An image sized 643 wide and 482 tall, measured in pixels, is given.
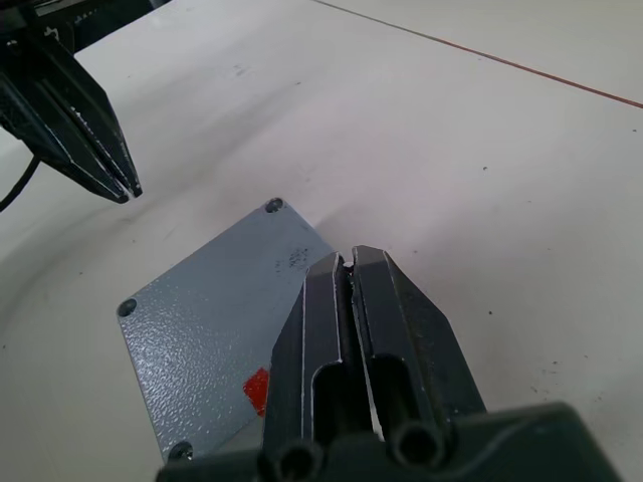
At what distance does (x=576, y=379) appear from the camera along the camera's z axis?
0.419 feet

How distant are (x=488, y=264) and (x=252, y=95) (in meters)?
0.20

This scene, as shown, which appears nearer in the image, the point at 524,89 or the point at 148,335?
the point at 148,335

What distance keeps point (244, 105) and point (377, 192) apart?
132 millimetres

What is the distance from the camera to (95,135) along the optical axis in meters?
0.15

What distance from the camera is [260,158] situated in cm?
23.1

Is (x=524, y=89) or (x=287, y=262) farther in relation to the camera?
(x=524, y=89)

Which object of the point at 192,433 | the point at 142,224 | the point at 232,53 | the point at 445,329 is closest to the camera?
the point at 445,329

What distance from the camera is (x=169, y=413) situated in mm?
106

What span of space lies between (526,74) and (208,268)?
22.3 centimetres

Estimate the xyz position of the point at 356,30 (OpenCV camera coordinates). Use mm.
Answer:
(28, -167, 315)

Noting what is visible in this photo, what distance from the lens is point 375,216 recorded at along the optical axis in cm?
18.6

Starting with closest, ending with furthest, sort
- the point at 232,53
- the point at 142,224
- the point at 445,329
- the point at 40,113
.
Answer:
the point at 445,329, the point at 40,113, the point at 142,224, the point at 232,53

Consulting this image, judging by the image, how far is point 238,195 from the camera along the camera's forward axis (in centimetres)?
21.3

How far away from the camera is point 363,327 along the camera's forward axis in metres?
0.07

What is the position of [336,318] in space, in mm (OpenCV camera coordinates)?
(3, 14, 70)

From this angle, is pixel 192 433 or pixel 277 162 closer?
pixel 192 433

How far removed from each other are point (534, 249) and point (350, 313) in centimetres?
11.7

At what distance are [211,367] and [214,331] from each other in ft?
0.04

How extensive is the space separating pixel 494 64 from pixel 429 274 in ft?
0.55

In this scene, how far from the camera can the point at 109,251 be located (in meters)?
0.20

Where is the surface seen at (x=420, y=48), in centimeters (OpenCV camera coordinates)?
(7.1, -13.6, 27.9)

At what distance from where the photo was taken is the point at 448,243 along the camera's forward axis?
16.9cm
